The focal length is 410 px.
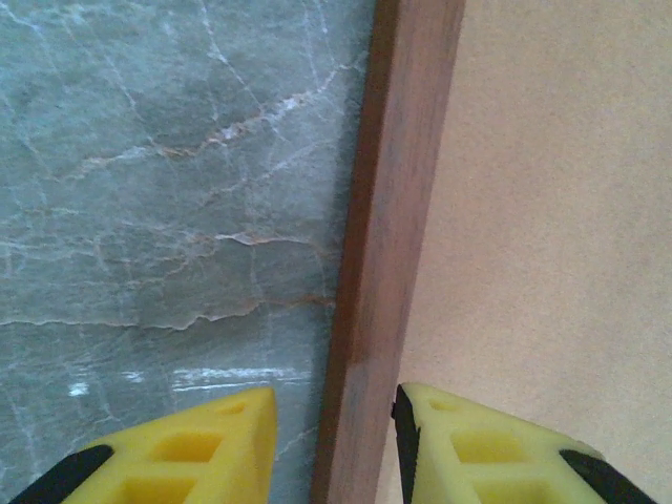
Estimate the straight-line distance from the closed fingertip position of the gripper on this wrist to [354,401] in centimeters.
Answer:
1.5

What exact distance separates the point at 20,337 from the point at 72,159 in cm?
4.4

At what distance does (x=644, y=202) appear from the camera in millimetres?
133

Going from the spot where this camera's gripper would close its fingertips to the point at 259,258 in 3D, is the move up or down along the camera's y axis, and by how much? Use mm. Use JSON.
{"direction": "up", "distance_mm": 33}

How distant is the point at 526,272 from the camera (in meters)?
0.127

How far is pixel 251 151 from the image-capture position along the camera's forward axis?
0.099 metres

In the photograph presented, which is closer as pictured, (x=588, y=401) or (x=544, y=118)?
(x=544, y=118)

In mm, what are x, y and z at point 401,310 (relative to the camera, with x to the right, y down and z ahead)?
(18, 14, 103)

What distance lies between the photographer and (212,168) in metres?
0.097

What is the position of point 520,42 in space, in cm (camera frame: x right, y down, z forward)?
(5.0, -5.5, 10.7)

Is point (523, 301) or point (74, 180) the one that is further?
point (523, 301)

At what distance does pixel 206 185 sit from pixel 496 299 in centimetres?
9.1

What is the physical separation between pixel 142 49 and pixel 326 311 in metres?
0.076

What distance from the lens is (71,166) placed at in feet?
0.293

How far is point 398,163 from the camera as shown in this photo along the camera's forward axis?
92mm

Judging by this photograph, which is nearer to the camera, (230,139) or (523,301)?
(230,139)

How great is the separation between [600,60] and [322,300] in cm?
10.3

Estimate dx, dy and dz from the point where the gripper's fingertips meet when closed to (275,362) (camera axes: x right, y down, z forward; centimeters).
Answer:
(-1.7, -0.4, 2.2)

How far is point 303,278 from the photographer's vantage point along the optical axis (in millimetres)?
111

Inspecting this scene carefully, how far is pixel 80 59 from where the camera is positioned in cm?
8.5

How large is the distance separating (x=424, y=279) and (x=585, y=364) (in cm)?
7.7

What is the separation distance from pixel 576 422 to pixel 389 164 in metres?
0.130

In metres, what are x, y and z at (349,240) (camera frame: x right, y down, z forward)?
(0.005, -0.003, 0.106)

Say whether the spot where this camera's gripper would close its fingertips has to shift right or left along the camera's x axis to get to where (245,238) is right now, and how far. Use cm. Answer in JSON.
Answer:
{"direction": "left", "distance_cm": 2.3}

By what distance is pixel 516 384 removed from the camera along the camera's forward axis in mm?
139

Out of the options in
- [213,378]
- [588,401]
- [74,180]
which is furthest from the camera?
[588,401]

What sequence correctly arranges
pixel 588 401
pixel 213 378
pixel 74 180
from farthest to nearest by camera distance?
pixel 588 401, pixel 213 378, pixel 74 180
